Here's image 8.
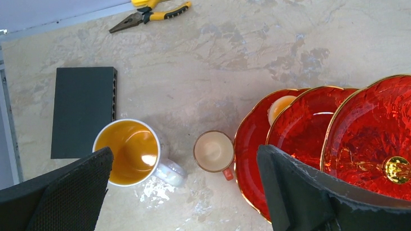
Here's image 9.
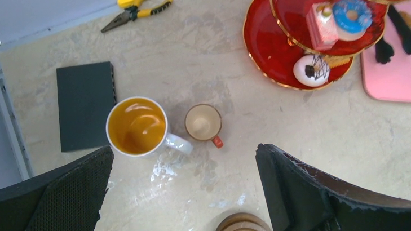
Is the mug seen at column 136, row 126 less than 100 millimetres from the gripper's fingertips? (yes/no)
No
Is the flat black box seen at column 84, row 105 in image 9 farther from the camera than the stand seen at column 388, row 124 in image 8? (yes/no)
Yes
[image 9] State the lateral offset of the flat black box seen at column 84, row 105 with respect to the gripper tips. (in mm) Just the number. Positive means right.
-207
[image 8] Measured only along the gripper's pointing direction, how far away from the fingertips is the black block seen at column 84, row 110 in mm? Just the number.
197
